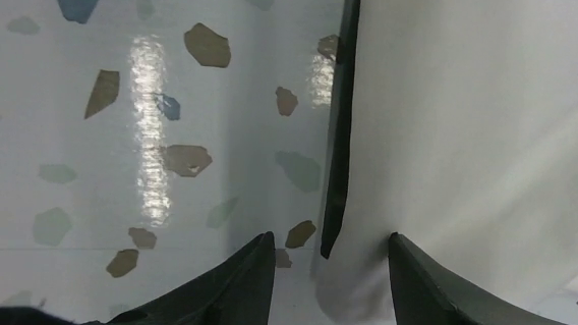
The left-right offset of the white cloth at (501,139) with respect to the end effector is 6.4 centimeters to the right.
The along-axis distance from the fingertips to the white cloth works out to 3.0 centimeters.
